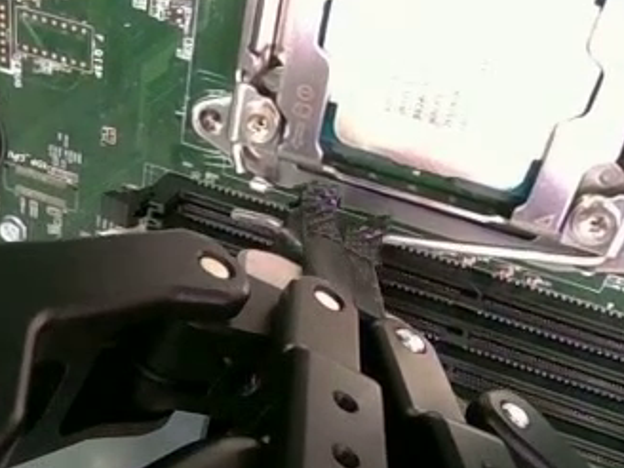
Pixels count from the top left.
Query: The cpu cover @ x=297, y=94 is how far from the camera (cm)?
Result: 15.3
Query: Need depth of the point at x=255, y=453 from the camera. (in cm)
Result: 8.5
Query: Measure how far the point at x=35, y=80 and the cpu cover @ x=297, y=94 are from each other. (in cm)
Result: 6.7
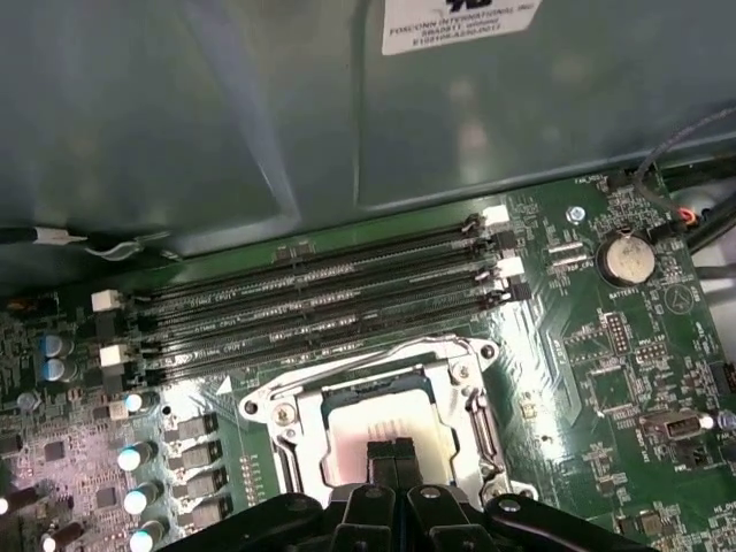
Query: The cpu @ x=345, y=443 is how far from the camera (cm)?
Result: 16.7
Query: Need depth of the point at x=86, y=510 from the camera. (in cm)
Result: 16.6
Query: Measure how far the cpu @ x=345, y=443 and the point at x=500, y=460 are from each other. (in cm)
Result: 5.8
